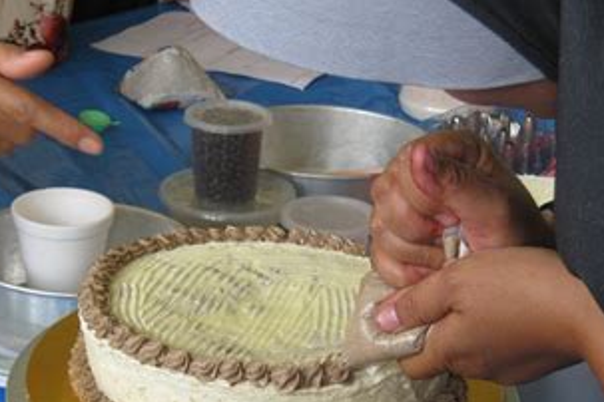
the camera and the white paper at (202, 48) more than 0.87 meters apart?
yes
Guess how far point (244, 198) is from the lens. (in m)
about 1.50 meters
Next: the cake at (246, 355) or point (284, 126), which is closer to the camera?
the cake at (246, 355)
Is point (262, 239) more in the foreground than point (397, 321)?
no
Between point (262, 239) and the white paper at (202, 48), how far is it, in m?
about 0.78 meters
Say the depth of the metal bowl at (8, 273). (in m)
about 1.36 meters
